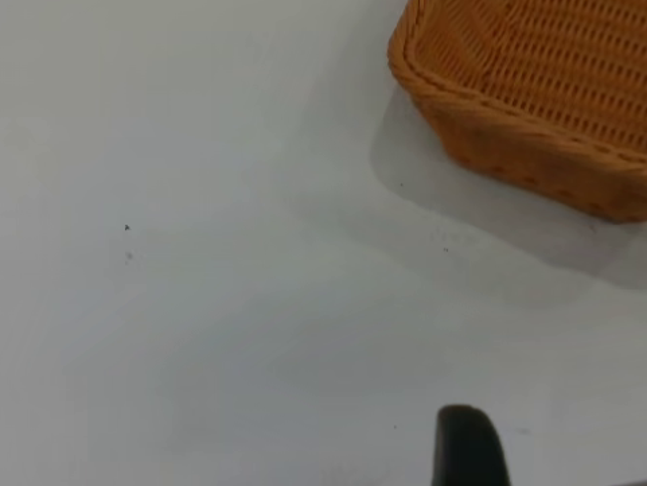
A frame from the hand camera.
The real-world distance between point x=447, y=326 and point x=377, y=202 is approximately 92 millimeters.
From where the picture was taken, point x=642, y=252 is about 481 millimeters away.
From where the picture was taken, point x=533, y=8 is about 545 millimeters away.
